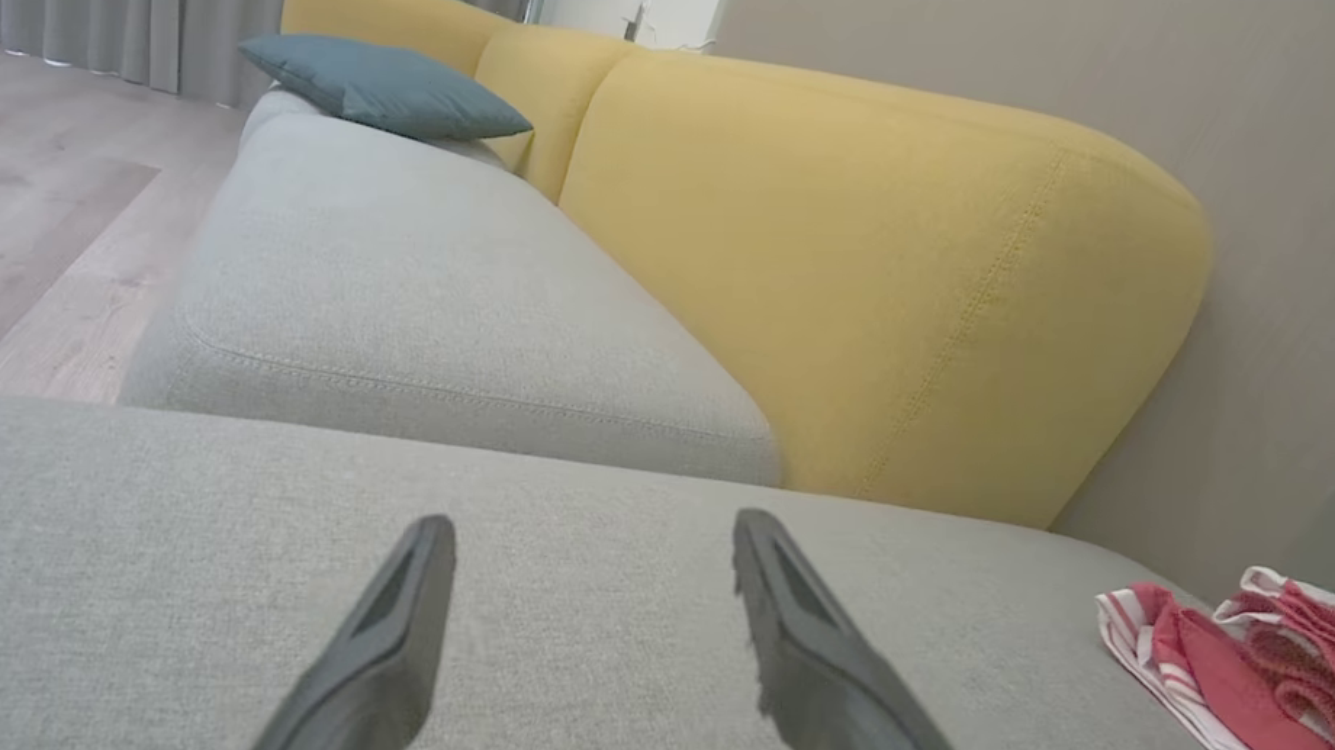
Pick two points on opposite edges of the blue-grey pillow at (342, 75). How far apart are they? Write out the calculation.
Physical size: about 66.2 cm
Edge pixels: (239, 47), (530, 126)
Size in the image = sqrt((530 - 239)^2 + (126 - 47)^2) = 302 px
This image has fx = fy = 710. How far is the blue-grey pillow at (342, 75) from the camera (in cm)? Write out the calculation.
Depth = focal length * physical size / size in the image = 710 * 66.2 / 302 = 155.6 cm
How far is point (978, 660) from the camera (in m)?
0.342
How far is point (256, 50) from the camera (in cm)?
153.7
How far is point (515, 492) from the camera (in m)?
0.358
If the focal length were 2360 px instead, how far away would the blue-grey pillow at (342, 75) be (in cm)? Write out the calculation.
Depth = focal length * physical size / size in the image = 2360 * 66.2 / 302 = 517.3 cm
